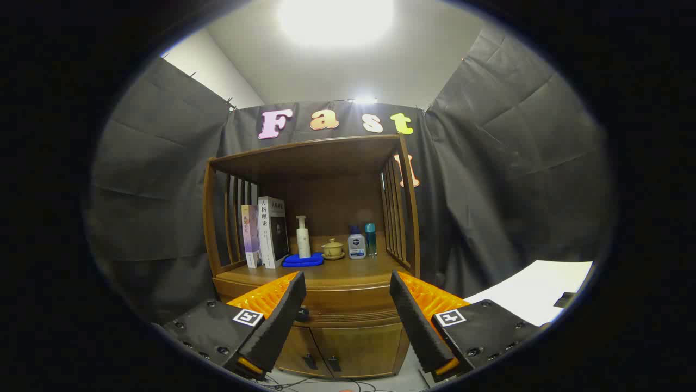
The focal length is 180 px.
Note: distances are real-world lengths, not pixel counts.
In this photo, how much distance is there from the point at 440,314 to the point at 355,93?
3.21 meters

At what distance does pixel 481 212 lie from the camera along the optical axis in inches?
32.13

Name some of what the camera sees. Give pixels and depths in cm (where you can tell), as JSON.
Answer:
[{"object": "white-blue bottle", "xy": [356, 243], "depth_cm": 61.1}, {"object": "brown wooden cabinet", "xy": [348, 305], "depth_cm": 34.2}, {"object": "white pump bottle", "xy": [303, 238], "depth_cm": 60.5}, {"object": "yellow lidded cup", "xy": [332, 249], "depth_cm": 60.8}, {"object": "blue cloth", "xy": [303, 260], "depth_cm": 54.1}, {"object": "small dark knob", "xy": [302, 314]}]

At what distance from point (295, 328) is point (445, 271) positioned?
43.55 inches

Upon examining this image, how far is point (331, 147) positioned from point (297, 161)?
5.34 inches

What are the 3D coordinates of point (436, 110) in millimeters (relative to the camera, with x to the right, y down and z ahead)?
(736, -928, 1227)

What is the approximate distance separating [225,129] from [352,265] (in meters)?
1.51

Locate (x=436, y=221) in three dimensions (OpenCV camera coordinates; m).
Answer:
(0.607, 0.149, 1.177)

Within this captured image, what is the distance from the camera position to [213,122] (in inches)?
37.55

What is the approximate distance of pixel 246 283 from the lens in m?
0.35

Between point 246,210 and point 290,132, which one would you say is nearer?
point 246,210

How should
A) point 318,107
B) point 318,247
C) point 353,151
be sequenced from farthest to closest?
point 318,107
point 318,247
point 353,151

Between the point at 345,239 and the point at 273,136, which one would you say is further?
the point at 273,136

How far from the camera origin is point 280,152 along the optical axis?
424 mm

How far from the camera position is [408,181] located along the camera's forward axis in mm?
378

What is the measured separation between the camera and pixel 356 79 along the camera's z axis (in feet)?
7.15

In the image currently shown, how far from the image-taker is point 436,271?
3.744 ft

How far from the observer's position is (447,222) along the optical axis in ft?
3.54
